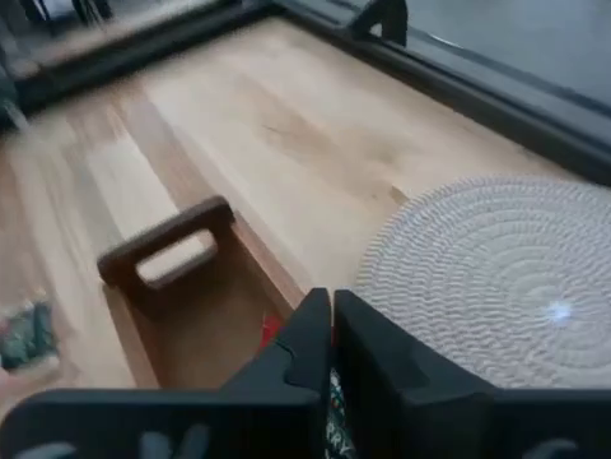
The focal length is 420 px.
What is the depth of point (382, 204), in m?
0.277
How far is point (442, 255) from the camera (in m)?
0.234
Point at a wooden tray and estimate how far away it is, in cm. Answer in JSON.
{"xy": [190, 314], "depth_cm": 23.1}
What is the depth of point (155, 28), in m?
0.492
